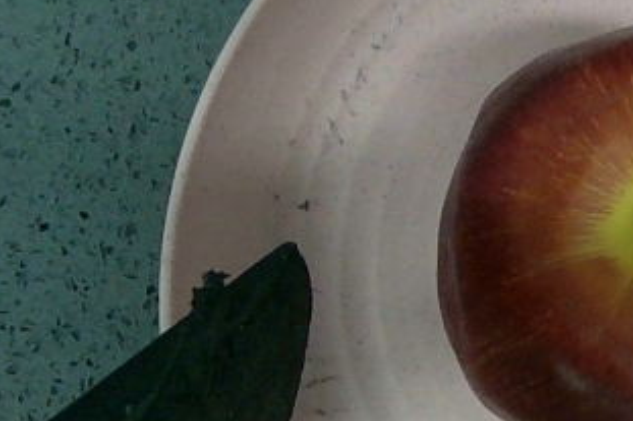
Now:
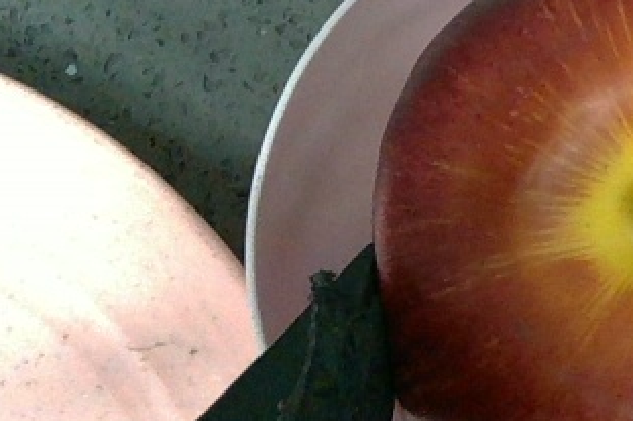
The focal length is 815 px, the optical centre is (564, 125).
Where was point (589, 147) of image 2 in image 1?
moved
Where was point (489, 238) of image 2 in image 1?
moved
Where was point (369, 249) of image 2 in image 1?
on the gripper
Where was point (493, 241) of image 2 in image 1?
moved
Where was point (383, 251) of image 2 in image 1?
on the gripper
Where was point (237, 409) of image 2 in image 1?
on the gripper
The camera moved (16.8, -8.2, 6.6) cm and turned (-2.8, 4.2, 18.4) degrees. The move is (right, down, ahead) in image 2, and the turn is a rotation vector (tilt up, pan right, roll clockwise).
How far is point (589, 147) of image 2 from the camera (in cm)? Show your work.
Same point in image 1: it moved, so can't triangulate
Depth by eye ≈ 8.6 cm
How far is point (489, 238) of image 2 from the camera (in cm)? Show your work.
Same point in image 1: it moved, so can't triangulate
Depth by eye ≈ 8.5 cm
